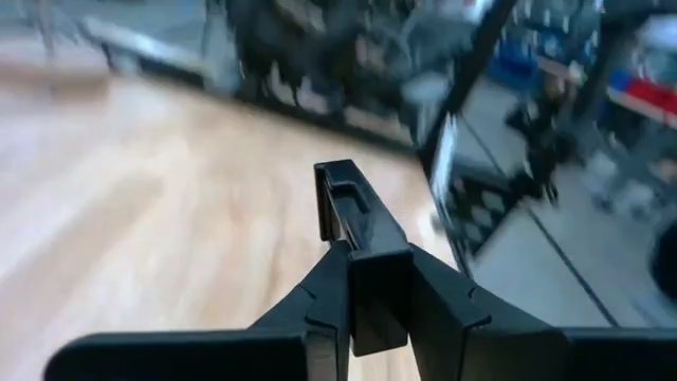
### Which is closest to the camera between point (585, 252) and point (110, 144)?
point (110, 144)

### Is it the case that point (260, 22) lies farther from the camera than point (601, 201)?
no

### Give the 3D distance separating point (640, 187) and point (585, 252).
5.2ft

### Point (419, 252) and point (640, 187): which one is nearer to the camera?
point (419, 252)

### Need depth of point (640, 272) from the camera.
8.9ft

### What's the distance between point (110, 144) and point (419, 252)?
1.5ft

